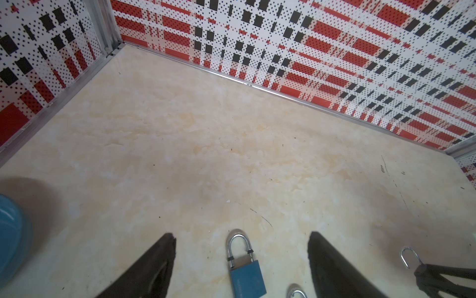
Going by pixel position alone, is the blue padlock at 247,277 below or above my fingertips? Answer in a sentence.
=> In the shot, the blue padlock at 247,277 is below the fingertips.
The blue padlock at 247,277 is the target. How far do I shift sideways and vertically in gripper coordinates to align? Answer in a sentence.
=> In the tool frame, pointing the fingers straight at the blue padlock at 247,277 calls for a shift of 9 mm right and 166 mm down.
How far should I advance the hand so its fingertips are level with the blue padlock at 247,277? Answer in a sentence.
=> Along where the gripper points, the separation between its tips and the blue padlock at 247,277 is 70 mm.
